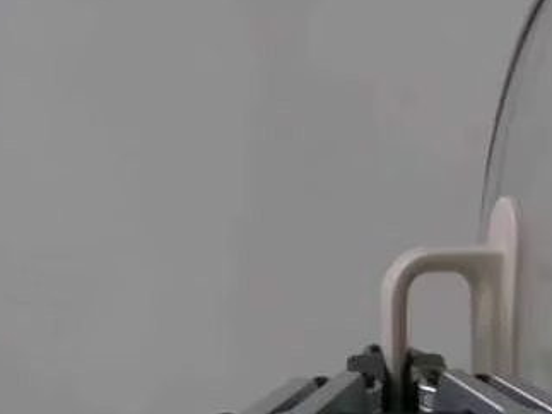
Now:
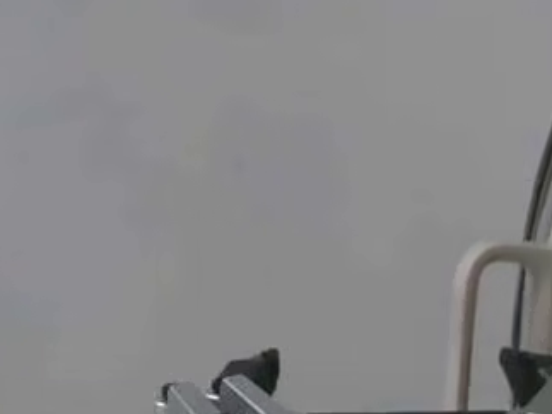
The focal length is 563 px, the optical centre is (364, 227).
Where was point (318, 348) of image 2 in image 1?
[369, 311]
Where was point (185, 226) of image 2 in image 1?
[239, 191]
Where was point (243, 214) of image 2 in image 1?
[296, 180]
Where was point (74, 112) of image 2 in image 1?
[130, 78]
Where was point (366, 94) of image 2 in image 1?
[417, 63]
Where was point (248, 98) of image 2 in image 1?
[301, 66]
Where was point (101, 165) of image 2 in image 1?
[157, 131]
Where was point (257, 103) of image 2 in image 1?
[309, 71]
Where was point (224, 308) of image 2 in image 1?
[277, 272]
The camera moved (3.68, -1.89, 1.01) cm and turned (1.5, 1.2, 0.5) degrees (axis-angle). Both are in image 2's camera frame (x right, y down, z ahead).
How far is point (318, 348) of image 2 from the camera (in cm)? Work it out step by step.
Same point in image 1: (369, 311)
Lens distortion: small
Without the rotation = (369, 311) rotated by (-1.5, -1.2, -0.5) degrees = (358, 326)
Parallax in x = 358 - 318 = 40 px
Pixels from centre = 358 - 364 = -6 px
Depth = (focal length * move right - pixels from centre * move ahead) / parallax = (563 * 3.68 - (-6) * 1.01) / 40 = (2071.84 - (-6.06)) / 40 = 2077.9 / 40 = 51.9 cm
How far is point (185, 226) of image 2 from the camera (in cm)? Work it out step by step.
Same point in image 1: (239, 191)
Lens distortion: small
Without the rotation = (239, 191) rotated by (-1.5, -1.2, -0.5) degrees = (226, 207)
Parallax in x = 226 - 185 = 41 px
Pixels from centre = 226 - 364 = -138 px
Depth = (focal length * move right - pixels from centre * move ahead) / parallax = (563 * 3.68 - (-138) * 1.01) / 41 = (2071.84 - (-139.38)) / 41 = 2211.22 / 41 = 53.9 cm
